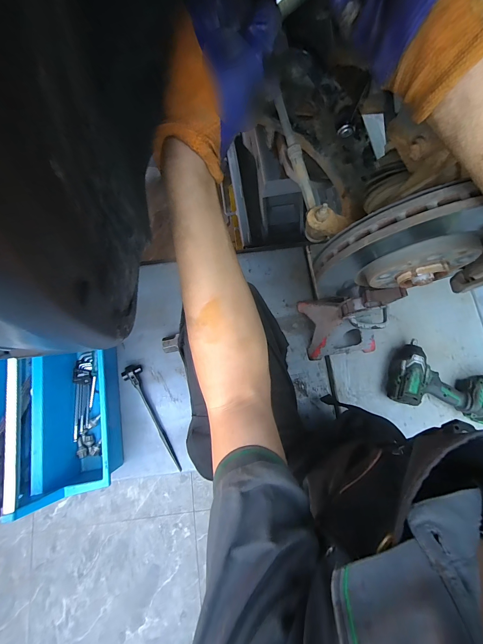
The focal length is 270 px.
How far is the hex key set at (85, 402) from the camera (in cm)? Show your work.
Opposite edges: (84, 354), (83, 434)
Actual span across the view ≈ 21.7 cm
Span in pixels = √((84 − 83)² + (434 − 354)²) = 80 px
Distance = focal length × actual span ÷ span in pixels = 270 × 21.7 ÷ 80 = 73.2 cm
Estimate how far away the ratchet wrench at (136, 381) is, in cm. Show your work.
Opposite edges: (137, 364), (180, 472)
Actual span across the view ≈ 30.0 cm
Span in pixels = √((180 − 137)² + (472 − 364)²) = 116 px
Distance = focal length × actual span ÷ span in pixels = 270 × 30.0 ÷ 116 = 69.8 cm
